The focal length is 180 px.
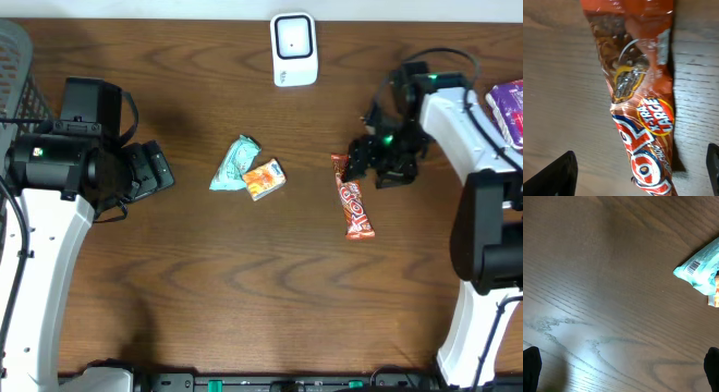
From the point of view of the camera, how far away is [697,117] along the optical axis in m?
0.121

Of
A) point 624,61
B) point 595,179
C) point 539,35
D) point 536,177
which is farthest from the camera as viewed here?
point 595,179

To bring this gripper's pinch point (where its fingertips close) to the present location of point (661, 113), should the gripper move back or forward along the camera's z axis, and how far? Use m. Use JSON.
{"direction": "forward", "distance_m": 0.020}

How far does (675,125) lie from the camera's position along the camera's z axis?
13.3cm

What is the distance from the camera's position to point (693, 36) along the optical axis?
0.303ft

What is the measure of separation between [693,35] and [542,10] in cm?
10.1

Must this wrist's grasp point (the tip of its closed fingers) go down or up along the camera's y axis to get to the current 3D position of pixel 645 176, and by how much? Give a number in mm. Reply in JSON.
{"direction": "down", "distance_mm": 26}

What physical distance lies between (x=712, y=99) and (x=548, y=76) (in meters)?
0.136

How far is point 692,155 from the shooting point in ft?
0.477

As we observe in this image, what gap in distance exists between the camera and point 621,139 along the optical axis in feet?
0.562

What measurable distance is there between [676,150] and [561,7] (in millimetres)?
138

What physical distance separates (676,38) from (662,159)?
0.086 m

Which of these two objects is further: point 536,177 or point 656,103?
point 656,103

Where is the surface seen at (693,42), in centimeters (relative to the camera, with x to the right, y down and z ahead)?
(4.0, -3.1, 9.5)

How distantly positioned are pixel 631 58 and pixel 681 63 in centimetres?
3.3

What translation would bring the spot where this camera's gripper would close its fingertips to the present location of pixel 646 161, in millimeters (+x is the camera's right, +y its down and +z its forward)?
(11, 13, 36)

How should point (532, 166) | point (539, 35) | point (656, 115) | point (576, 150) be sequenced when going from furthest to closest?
point (532, 166) → point (576, 150) → point (539, 35) → point (656, 115)

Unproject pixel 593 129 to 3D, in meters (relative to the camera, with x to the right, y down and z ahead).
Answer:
(-0.028, 0.032, 0.181)

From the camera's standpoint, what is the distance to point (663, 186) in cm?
13.9

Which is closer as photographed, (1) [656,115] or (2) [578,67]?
(1) [656,115]

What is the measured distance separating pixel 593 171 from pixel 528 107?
11.5cm

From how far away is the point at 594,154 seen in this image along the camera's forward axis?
21.0cm

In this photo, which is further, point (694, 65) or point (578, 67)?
point (578, 67)

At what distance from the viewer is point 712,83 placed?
0.337 feet

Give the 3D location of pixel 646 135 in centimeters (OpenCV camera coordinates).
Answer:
(1.8, 2.6, 12.2)

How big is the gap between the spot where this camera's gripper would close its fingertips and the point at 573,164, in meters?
0.033

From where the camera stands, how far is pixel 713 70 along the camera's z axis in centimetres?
9.8
